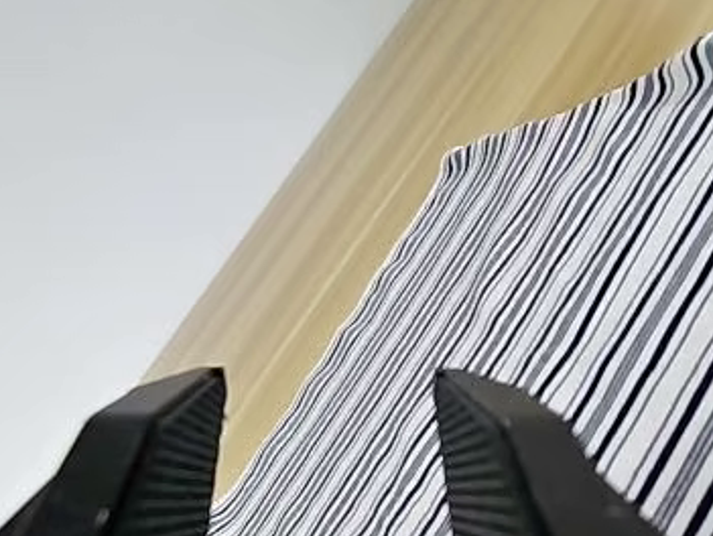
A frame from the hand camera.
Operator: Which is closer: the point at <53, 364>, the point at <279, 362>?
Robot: I'd say the point at <279, 362>.
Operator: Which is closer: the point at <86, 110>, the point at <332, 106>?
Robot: I'd say the point at <86, 110>.
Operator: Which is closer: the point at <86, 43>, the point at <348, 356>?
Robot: I'd say the point at <348, 356>.
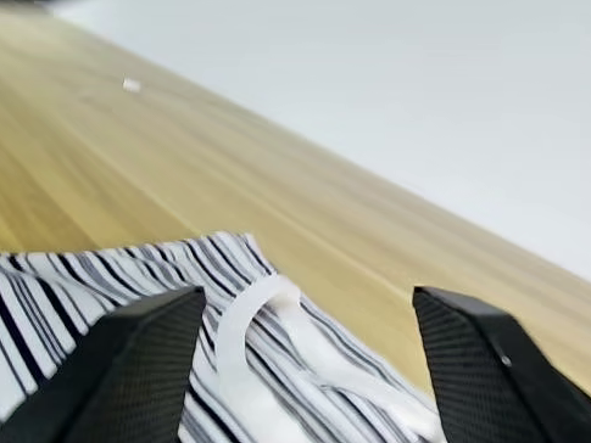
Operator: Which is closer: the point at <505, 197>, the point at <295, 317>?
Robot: I'd say the point at <295, 317>.
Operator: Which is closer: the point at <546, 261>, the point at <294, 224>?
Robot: I'd say the point at <294, 224>.
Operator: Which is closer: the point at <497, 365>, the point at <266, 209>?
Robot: I'd say the point at <497, 365>.
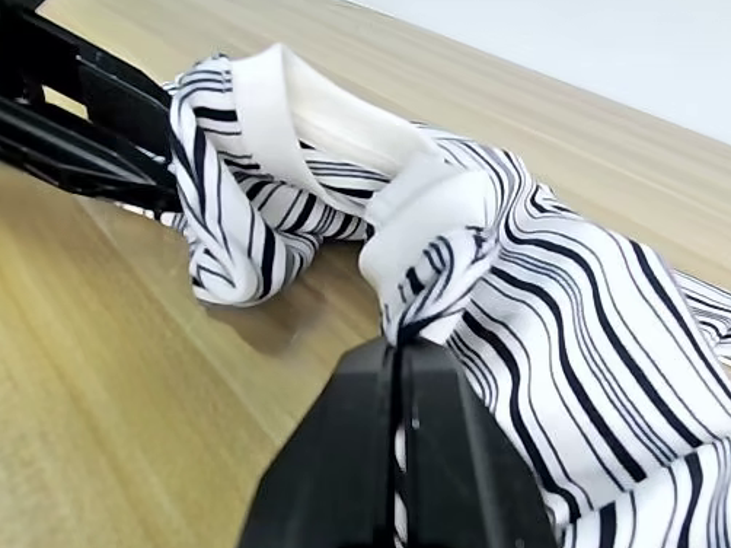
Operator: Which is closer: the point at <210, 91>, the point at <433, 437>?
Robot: I'd say the point at <433, 437>.
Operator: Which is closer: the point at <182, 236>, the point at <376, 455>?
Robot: I'd say the point at <376, 455>.
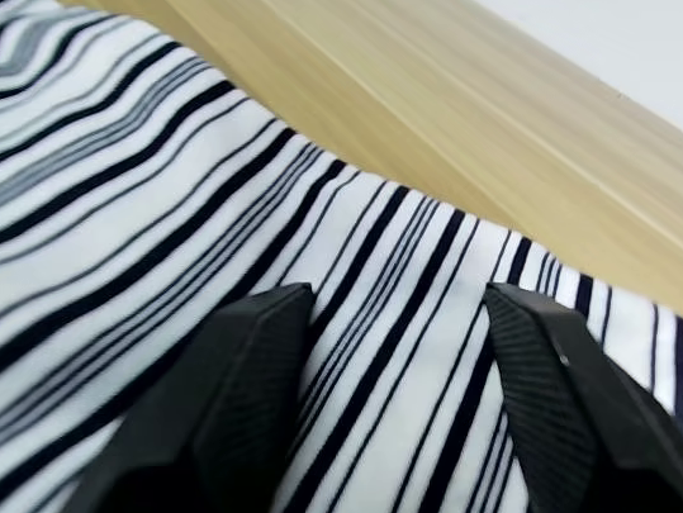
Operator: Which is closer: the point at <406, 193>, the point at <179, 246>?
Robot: I'd say the point at <179, 246>.
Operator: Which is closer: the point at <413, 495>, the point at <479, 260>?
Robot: I'd say the point at <413, 495>.
